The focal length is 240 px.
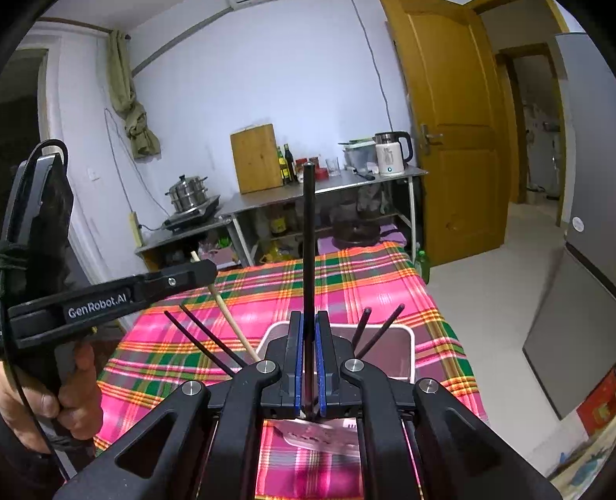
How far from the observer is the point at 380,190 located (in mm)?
1487

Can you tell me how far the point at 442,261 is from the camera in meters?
1.530

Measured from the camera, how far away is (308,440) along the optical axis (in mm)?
213

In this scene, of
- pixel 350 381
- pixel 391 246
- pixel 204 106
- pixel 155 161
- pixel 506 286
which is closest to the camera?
pixel 350 381

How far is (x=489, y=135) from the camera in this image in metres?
1.130

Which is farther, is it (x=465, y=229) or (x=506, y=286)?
(x=465, y=229)

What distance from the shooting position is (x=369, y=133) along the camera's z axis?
1480mm

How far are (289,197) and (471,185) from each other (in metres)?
1.192

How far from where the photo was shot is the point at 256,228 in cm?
158.2

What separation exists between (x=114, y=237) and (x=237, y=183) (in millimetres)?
927

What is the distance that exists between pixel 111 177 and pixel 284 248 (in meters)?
1.326

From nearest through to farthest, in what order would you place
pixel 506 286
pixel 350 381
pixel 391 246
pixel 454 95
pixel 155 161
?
pixel 350 381 < pixel 391 246 < pixel 454 95 < pixel 506 286 < pixel 155 161

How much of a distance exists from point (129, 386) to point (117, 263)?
3.645ft

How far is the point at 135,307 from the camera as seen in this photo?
0.084 meters

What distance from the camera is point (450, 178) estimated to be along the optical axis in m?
1.267

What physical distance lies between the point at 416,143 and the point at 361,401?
1467 mm

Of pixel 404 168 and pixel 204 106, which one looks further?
pixel 204 106

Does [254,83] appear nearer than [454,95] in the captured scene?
No

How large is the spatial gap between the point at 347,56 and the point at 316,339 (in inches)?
70.33

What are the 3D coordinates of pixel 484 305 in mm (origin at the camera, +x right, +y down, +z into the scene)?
(1058, 322, 1128)

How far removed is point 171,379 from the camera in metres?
0.351

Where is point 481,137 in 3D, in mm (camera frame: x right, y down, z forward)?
(1130, -746, 1141)

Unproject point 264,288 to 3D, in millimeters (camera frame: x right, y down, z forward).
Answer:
(-103, 92, 559)
